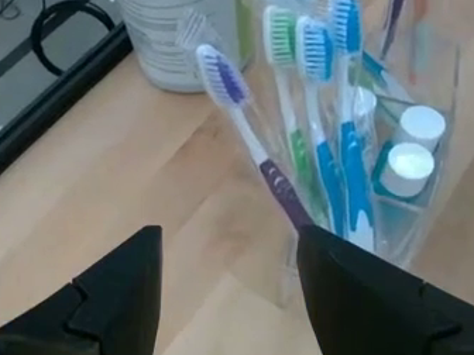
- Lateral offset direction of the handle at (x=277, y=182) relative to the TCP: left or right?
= right
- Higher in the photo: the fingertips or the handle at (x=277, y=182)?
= the handle at (x=277, y=182)
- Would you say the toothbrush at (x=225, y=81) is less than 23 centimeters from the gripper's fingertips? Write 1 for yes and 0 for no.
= 1
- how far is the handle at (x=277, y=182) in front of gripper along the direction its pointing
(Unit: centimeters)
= 11.5
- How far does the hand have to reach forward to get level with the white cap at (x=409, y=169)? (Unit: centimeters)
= 11.9
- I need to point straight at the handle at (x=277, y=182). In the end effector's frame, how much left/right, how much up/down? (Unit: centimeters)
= 3.5 right, 3.3 down
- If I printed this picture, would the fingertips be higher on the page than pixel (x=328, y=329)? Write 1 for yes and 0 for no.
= 1
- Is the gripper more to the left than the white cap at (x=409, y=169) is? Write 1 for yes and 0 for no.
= 1
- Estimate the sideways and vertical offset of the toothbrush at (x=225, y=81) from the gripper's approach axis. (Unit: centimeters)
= 0.6 right, 2.0 up
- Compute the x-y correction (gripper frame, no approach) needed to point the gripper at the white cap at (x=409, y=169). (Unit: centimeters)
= 10.3 right, 2.8 down
